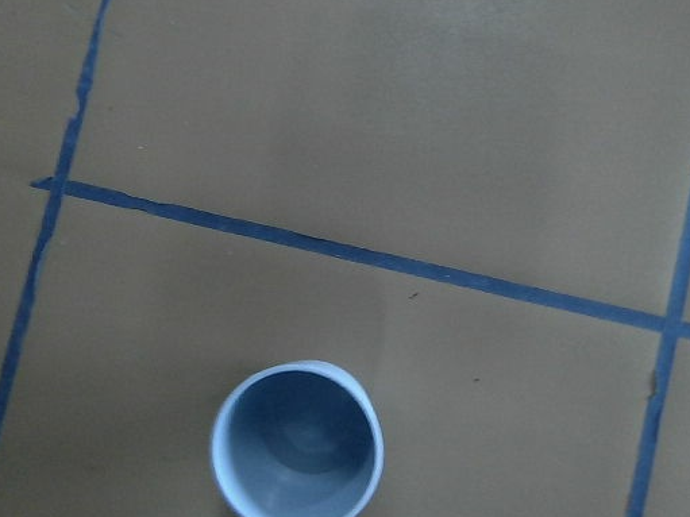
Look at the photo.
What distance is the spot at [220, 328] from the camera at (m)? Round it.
0.40 m
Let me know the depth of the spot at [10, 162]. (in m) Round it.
0.41 m
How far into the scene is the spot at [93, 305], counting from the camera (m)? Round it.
0.40 m
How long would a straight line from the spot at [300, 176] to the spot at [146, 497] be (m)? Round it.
0.22 m
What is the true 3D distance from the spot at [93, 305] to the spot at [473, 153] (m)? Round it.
0.26 m
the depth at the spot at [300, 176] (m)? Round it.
0.40 m
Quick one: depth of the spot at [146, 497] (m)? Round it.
0.39 m
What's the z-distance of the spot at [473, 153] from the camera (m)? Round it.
0.40 m
